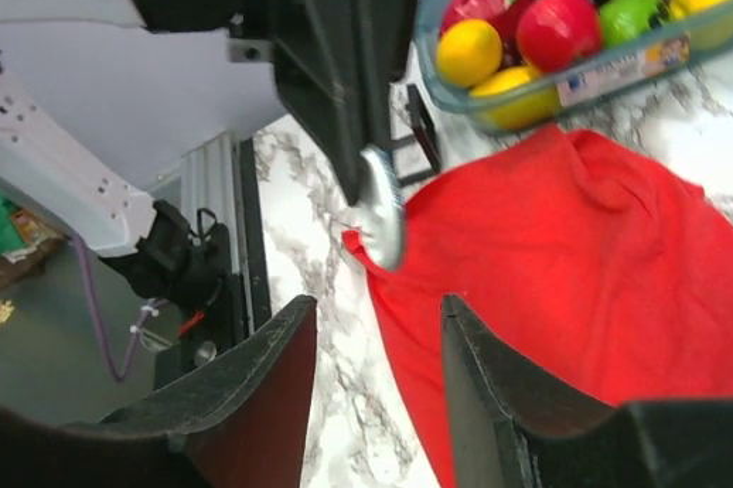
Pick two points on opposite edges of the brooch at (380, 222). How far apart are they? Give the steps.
True size ≈ 4.2 cm
Edges: (376, 147), (383, 270)
Apparent size = sqrt((383 - 376)^2 + (270 - 147)^2) = 123 px
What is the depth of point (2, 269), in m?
0.84
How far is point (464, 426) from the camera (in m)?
0.09
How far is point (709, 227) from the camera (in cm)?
44.0
